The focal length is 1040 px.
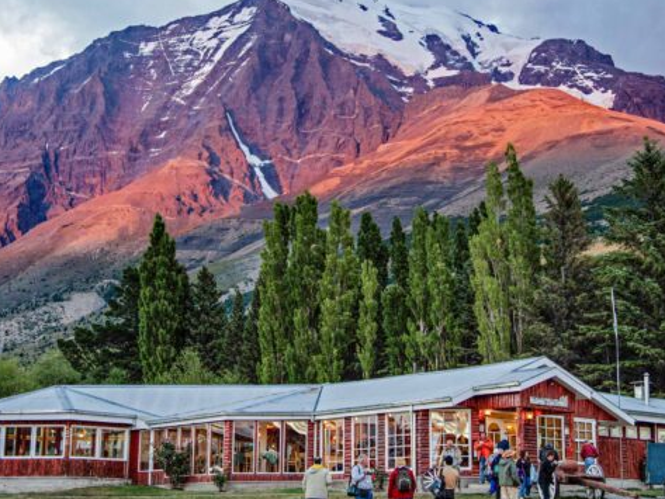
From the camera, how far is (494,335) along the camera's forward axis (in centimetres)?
5347

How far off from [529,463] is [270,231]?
36.8m

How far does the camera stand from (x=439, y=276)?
5829 centimetres

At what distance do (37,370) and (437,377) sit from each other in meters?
42.5

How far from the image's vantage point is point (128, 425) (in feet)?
141

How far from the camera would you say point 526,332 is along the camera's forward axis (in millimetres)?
53042

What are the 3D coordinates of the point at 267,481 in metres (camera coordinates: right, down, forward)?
(-2.46, 8.83, 40.07)

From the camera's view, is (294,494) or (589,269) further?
(589,269)

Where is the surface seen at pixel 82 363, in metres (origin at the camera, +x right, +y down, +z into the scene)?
(-17.58, 8.00, 73.80)

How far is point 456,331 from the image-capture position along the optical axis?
2264 inches

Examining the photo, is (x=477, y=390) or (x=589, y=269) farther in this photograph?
(x=589, y=269)

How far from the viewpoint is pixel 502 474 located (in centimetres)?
2318

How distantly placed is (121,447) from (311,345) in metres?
17.2

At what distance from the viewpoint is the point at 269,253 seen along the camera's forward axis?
63210mm

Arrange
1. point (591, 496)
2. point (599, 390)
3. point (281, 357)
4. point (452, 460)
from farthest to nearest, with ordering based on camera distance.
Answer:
point (281, 357)
point (599, 390)
point (591, 496)
point (452, 460)

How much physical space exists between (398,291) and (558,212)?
33.4ft

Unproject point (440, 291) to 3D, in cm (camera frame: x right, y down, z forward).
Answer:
(603, 235, 5816)

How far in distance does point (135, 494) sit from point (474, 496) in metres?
13.6

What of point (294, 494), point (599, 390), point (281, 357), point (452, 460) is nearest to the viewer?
point (452, 460)

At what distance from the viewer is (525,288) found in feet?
179

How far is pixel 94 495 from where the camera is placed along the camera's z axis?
38.3 meters

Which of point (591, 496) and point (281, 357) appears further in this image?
point (281, 357)

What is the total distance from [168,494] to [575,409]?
1482 centimetres
